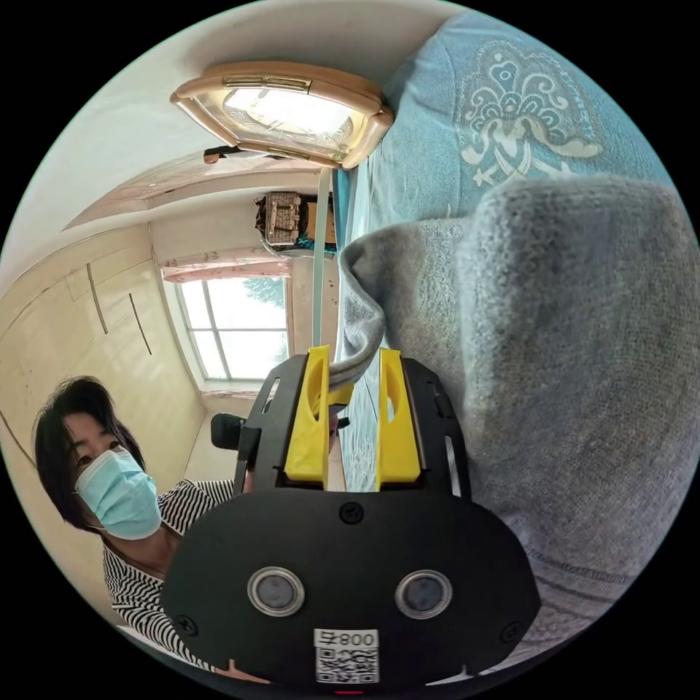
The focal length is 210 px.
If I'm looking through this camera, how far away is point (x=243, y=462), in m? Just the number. 0.062
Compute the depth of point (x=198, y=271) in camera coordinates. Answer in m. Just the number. 2.247
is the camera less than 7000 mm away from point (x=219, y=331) Yes.
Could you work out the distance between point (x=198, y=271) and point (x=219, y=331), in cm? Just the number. 109.3
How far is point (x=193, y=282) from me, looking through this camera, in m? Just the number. 2.440
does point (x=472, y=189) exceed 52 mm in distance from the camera Yes.
